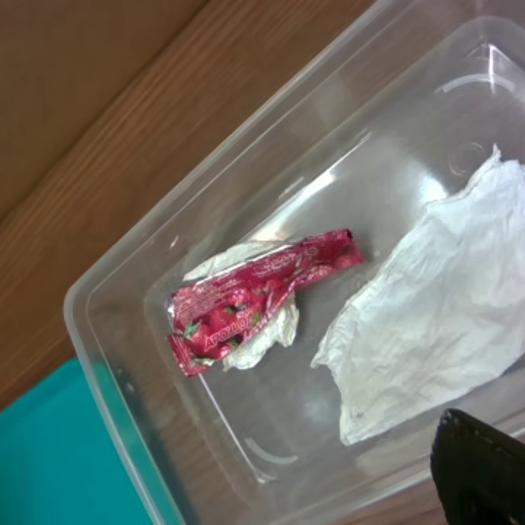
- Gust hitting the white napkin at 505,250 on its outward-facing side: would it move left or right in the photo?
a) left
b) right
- a
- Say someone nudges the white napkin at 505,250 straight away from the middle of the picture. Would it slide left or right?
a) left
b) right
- b
